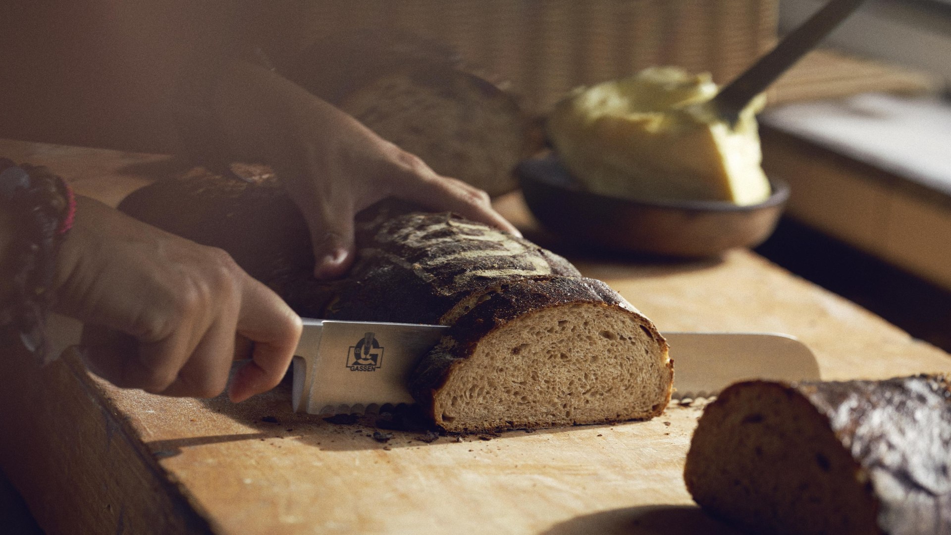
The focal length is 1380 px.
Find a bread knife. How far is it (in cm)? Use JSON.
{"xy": [394, 354], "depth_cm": 78.7}
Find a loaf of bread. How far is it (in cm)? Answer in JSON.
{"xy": [454, 284], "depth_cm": 81.0}
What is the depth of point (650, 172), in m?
1.076
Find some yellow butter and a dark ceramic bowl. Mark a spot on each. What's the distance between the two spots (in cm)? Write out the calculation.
Yellow butter: at (658, 140), depth ≈ 106.1 cm
Dark ceramic bowl: at (644, 216), depth ≈ 107.8 cm
Offset in the image plane ≈ 5.9 cm
Depth offset = 107.8 − 106.1 = 1.7 cm
Total distance = √(offset in the image plane² + depth offset²) = √(5.9² + 1.7²) = 6.1 cm
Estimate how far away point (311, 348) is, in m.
0.775
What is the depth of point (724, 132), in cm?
106.2
